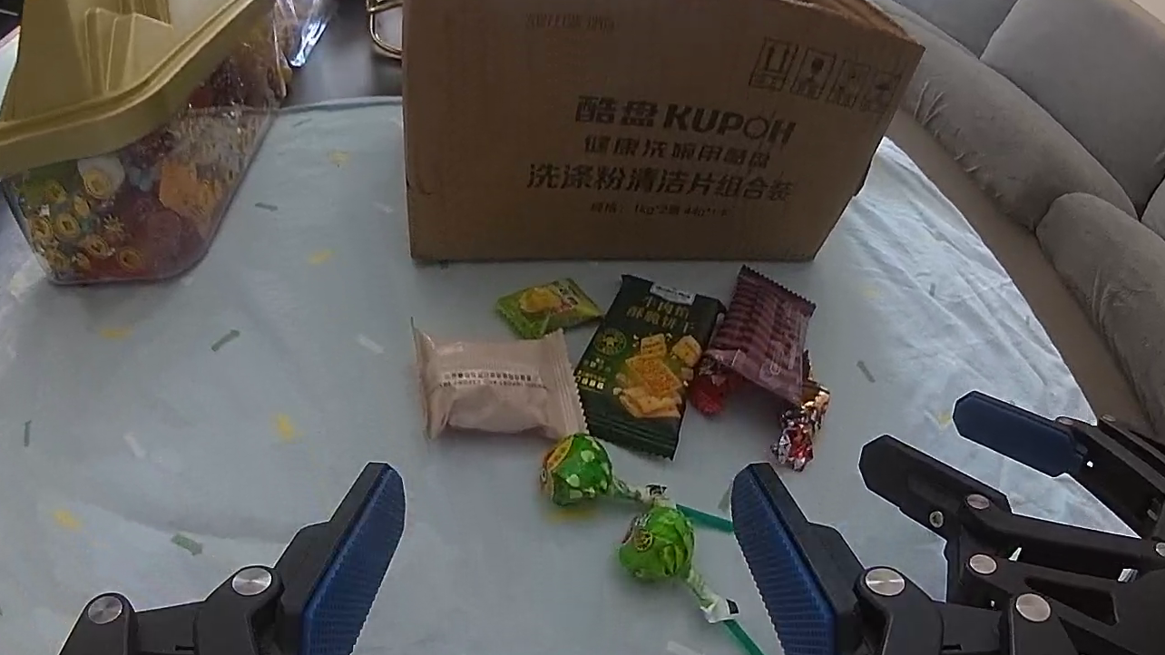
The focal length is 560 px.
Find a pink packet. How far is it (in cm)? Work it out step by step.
Pixel: (494, 390)
Edge pixels: (419, 383), (575, 386)
Apparent span = sqrt((575 - 419)**2 + (386 - 383)**2) = 156 px
Actual span ~ 6.0 cm
Distance from the camera = focal length * actual span / apparent span = 560 * 6.0 / 156 = 21.5 cm
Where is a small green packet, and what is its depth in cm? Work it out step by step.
Pixel: (548, 308)
Edge pixels: (503, 321), (588, 296)
Apparent span = sqrt((588 - 503)**2 + (321 - 296)**2) = 89 px
Actual span ~ 4.0 cm
Distance from the camera = focal length * actual span / apparent span = 560 * 4.0 / 89 = 25.2 cm
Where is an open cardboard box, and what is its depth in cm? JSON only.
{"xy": [648, 118], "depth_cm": 22.0}
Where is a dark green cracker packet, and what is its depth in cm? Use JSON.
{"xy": [648, 376], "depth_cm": 22.4}
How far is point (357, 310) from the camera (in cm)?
24.1
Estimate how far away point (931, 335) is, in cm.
29.1
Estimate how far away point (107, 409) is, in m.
0.18
